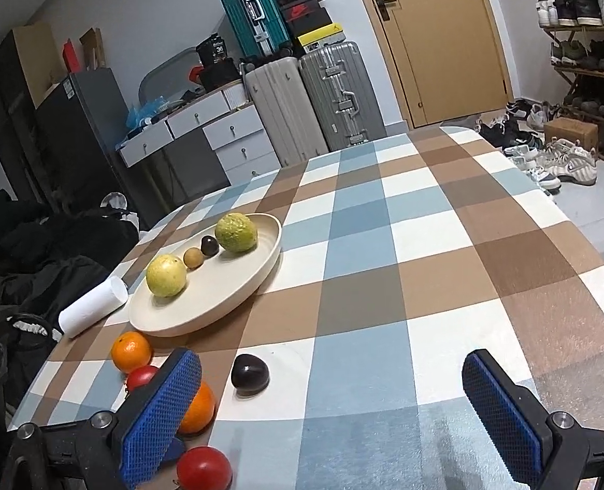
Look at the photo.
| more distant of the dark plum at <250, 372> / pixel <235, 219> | Pixel <235, 219> |
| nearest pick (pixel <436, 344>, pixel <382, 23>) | Pixel <436, 344> |
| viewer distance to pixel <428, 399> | 0.144 m |
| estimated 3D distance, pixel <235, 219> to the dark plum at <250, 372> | 0.200 m |
